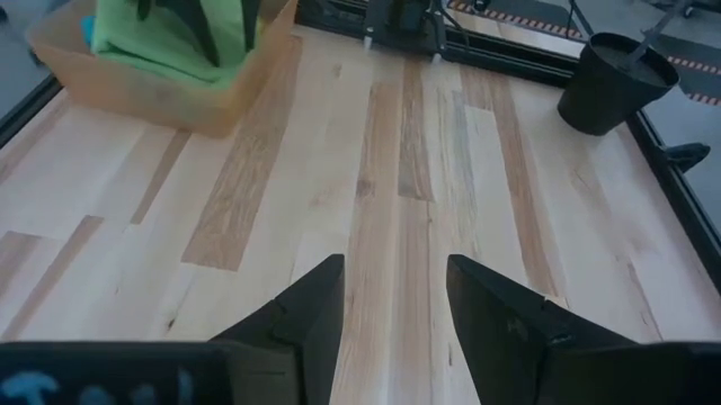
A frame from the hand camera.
Query: how far is the green towel at (153, 44) in front of gripper along the direction its pointing
No need to be exact.
Result: Approx. 0.26 m
Query: Test item: indicate whether the green towel at (153, 44) is located left or right of the gripper.
Result: Left
Query: My hand camera: how far up or down to the green towel at (153, 44) from my aim? No need to be exact.
Result: Up by 0.08 m
